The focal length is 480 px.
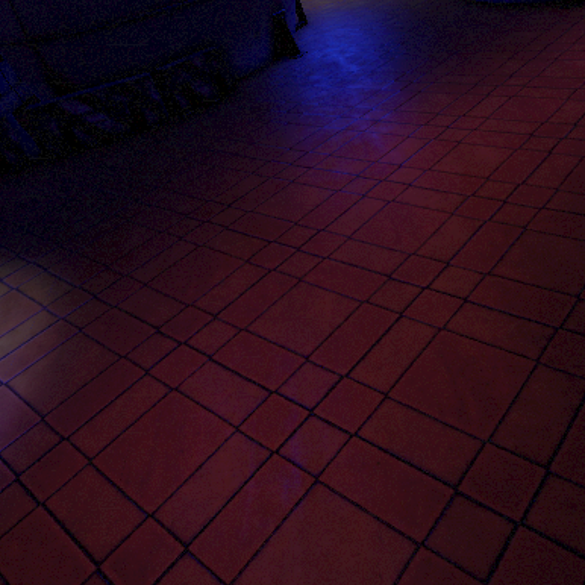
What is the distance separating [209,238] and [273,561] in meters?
4.48

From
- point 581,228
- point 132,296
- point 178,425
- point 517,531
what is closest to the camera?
point 517,531

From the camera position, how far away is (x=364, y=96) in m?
9.63

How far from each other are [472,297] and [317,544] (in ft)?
8.68

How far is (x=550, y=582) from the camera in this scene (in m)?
2.40

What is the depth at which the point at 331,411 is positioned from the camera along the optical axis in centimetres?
383

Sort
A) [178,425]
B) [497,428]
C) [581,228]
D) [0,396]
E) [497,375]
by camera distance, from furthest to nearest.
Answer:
[0,396] > [581,228] > [178,425] > [497,375] > [497,428]

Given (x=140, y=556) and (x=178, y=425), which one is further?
(x=178, y=425)

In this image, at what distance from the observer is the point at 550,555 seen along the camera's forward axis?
2505 millimetres

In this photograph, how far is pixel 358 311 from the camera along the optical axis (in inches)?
186

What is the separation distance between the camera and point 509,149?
6550 millimetres

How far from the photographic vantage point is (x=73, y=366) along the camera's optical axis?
17.2ft

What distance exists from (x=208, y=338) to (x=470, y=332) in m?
2.56

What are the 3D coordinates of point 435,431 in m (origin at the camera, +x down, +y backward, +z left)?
(1.04, -3.40, -1.07)

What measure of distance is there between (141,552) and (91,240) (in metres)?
5.18

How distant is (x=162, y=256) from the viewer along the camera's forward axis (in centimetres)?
660

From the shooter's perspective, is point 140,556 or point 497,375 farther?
point 497,375

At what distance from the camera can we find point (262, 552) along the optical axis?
306 centimetres

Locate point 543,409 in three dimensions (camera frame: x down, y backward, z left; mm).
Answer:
(866, -3275, -1848)

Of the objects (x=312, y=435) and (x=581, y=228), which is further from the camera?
(x=581, y=228)

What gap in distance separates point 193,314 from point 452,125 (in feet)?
16.6

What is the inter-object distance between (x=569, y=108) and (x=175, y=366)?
6.67 meters

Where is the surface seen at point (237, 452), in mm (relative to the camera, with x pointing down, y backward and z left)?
(1270, -3772, 418)
